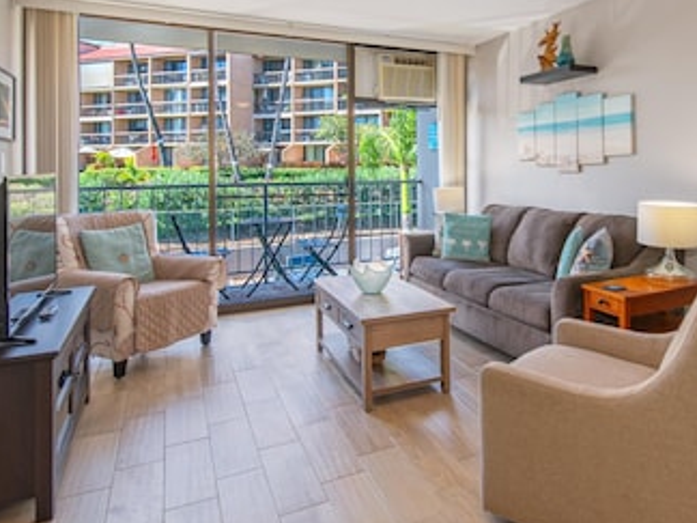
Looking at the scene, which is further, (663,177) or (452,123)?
(452,123)

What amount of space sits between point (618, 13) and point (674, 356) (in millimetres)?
3000

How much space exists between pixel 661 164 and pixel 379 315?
2110 mm

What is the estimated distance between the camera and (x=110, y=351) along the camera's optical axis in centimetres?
333

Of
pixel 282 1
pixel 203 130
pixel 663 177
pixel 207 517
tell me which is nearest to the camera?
pixel 207 517

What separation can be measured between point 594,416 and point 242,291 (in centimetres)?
411

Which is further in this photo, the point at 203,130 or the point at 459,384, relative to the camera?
the point at 203,130

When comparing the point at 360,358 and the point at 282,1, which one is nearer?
the point at 360,358

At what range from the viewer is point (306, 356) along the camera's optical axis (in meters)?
3.64

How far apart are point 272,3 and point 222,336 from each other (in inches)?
100

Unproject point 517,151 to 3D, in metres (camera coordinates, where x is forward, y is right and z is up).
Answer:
(4.65, 1.57, 1.01)

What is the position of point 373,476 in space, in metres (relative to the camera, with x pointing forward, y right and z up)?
(2.18, 0.12, -0.85)

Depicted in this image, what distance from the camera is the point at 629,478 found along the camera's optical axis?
1.45 m

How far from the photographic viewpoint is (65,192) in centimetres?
434

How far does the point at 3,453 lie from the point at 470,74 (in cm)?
477

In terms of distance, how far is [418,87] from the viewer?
5284 mm

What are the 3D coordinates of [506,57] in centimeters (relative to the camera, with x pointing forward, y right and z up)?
(471, 149, 191)

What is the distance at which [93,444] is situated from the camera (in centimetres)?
262

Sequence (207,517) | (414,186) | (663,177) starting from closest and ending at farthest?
(207,517)
(663,177)
(414,186)

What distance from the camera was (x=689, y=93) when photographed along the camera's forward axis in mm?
2938

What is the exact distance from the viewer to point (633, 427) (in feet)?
4.66

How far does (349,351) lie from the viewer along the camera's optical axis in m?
3.49

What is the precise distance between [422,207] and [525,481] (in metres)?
4.50
